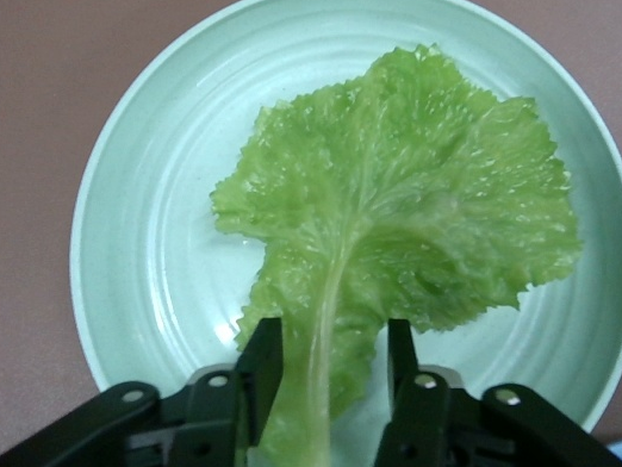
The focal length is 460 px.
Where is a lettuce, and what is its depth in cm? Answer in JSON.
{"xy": [402, 193], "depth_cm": 16.4}
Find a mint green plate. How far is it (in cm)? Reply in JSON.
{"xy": [161, 284], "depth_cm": 16.3}
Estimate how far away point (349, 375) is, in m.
0.157
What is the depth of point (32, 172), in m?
0.184
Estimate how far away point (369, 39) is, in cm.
19.3
